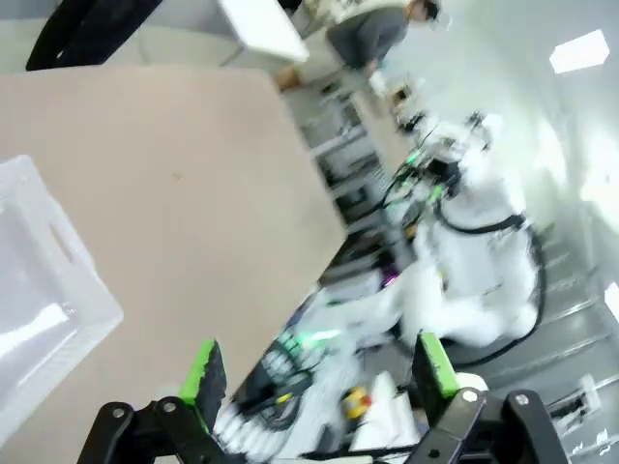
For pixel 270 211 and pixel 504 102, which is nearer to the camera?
pixel 270 211

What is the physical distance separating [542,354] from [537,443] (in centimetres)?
400.6

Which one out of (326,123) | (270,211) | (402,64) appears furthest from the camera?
(402,64)

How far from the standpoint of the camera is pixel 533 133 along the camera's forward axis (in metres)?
3.51

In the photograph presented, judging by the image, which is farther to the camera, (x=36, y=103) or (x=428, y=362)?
(x=36, y=103)

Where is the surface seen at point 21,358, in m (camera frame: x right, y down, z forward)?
(-0.308, 0.130, 0.267)

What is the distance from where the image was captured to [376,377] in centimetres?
120.1

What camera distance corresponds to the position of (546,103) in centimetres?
304.1

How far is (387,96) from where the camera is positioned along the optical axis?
112.12 inches

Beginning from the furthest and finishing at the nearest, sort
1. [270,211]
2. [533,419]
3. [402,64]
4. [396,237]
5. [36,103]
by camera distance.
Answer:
[402,64] → [396,237] → [270,211] → [36,103] → [533,419]

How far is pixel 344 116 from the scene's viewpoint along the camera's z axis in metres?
3.32

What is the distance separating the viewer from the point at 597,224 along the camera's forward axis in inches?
112.10

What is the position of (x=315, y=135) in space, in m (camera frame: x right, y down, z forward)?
(0.060, -0.922, 3.103)

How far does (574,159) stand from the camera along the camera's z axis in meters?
2.94

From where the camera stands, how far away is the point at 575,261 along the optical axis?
11.319 feet

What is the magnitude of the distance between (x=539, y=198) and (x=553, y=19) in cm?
230.2

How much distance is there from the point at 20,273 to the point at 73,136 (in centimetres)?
21.2

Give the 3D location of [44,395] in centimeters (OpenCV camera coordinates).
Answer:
(-23.5, 14.2, 22.5)

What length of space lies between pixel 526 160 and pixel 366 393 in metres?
3.92

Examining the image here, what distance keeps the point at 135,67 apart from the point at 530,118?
14.123 feet

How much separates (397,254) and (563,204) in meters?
2.72

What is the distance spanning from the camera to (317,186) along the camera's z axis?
1.03m

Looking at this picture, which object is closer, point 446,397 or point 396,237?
point 446,397
